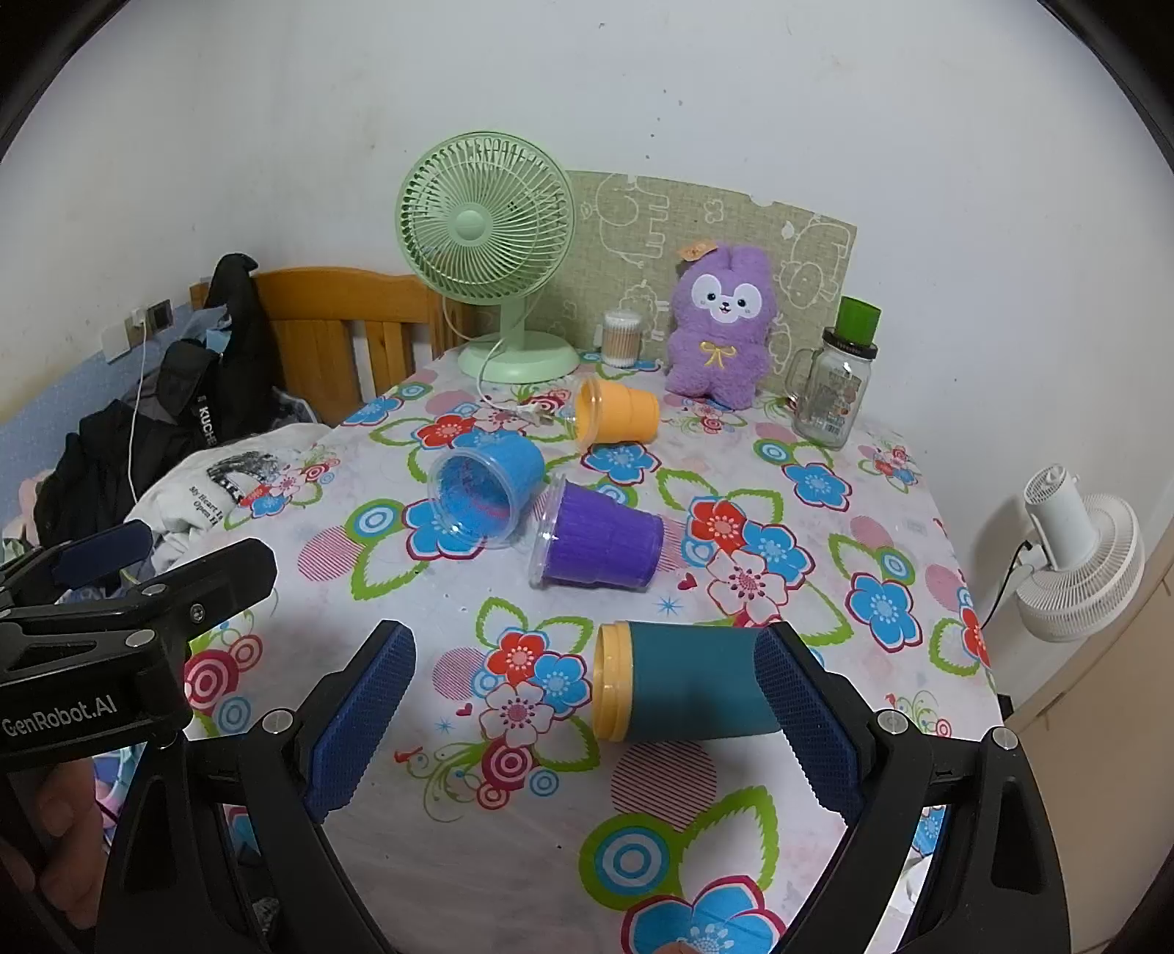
Quick one: depth of the orange cup at pixel 613,412? Answer: 424mm
Quick one: depth of the purple plush toy at pixel 723,303? Answer: 514mm
Quick one: depth of the purple cup at pixel 593,538? Answer: 279mm
Quick one: depth of the green desk fan at pixel 483,210? Answer: 403mm
Width across the orange cup at pixel 613,412, please. Answer: 60mm
Edge to edge, how wide is the purple cup at pixel 593,538? Answer: 80mm
